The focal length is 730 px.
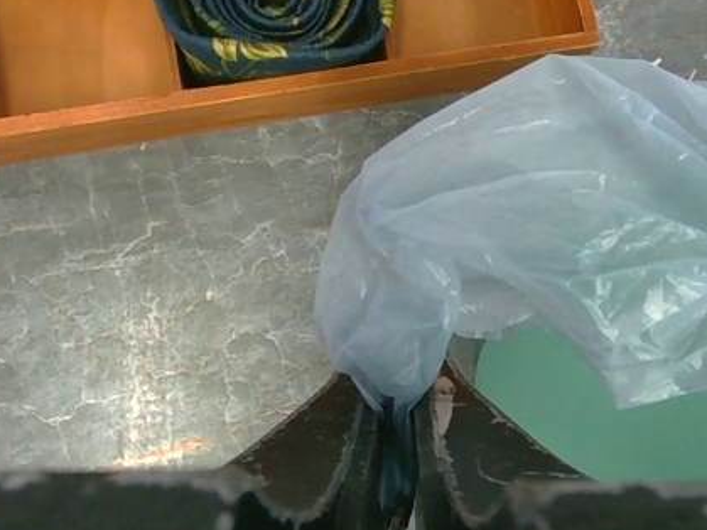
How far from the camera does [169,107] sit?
278 millimetres

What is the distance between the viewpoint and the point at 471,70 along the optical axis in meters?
0.303

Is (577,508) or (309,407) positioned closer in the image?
(577,508)

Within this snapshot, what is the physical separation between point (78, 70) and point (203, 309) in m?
0.116

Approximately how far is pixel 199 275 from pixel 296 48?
111mm

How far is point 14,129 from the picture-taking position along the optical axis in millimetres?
273

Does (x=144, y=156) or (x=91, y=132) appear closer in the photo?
(x=91, y=132)

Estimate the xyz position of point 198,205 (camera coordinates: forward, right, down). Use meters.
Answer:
(0.326, -0.068, -0.026)

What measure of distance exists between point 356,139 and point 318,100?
0.113ft

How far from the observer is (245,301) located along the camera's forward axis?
1.070 ft

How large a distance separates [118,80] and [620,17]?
0.238 metres

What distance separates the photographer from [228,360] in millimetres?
325

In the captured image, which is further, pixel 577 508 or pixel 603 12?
pixel 603 12

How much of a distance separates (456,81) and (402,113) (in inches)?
1.25

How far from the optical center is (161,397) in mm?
321

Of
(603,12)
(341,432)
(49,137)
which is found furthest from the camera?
(603,12)

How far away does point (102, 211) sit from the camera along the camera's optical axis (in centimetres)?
32.2

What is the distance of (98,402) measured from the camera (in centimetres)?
31.9

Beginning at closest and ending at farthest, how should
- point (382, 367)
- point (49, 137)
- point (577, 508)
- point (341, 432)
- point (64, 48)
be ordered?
point (577, 508) → point (341, 432) → point (382, 367) → point (49, 137) → point (64, 48)

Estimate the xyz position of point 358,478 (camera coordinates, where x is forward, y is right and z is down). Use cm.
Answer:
(8.0, 0.1, 2.3)

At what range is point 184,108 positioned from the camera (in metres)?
0.281

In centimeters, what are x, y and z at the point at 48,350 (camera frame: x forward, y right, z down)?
(31.8, -12.8, 3.6)

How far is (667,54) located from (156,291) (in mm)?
270
